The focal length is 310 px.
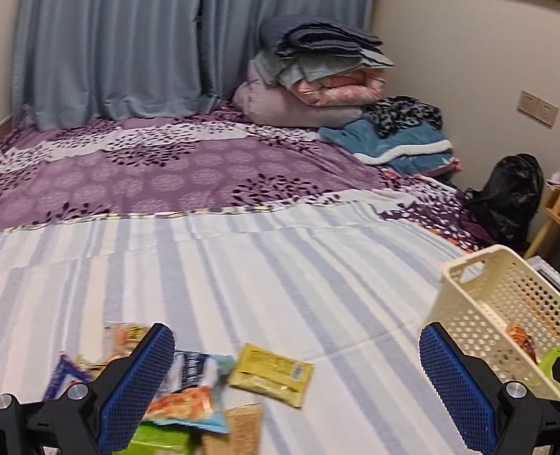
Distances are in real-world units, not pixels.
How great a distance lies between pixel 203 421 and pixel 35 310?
0.302 metres

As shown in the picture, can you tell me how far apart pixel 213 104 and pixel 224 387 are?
1379 millimetres

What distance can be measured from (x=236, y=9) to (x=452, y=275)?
4.870ft

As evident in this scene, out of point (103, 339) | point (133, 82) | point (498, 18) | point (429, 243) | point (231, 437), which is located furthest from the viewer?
point (133, 82)

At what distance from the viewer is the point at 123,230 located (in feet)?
1.944

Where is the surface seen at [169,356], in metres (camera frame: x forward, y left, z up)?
(0.103, 0.042, -0.048)

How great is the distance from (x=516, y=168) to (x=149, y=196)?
1.138m

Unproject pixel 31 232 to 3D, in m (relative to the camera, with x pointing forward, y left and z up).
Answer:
(0.526, 0.564, -0.003)

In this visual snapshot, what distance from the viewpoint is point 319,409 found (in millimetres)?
265

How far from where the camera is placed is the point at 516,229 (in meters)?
0.763

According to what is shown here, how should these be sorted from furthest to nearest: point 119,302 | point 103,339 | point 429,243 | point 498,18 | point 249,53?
point 249,53 → point 498,18 → point 429,243 → point 119,302 → point 103,339

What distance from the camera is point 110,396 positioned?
6.4cm

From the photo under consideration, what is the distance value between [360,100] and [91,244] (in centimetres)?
124.8

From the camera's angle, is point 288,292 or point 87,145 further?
point 87,145

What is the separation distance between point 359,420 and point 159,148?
1.020 m

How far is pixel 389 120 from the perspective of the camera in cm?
120.3

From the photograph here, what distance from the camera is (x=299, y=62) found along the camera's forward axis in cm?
117.2

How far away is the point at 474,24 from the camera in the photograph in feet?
3.056

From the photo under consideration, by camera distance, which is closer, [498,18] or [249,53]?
[498,18]

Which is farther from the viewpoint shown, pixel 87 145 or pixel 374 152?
pixel 374 152

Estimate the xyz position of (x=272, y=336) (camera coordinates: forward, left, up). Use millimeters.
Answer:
(343, 10, -127)

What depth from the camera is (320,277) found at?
0.449 m

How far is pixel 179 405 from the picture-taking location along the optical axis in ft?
0.678
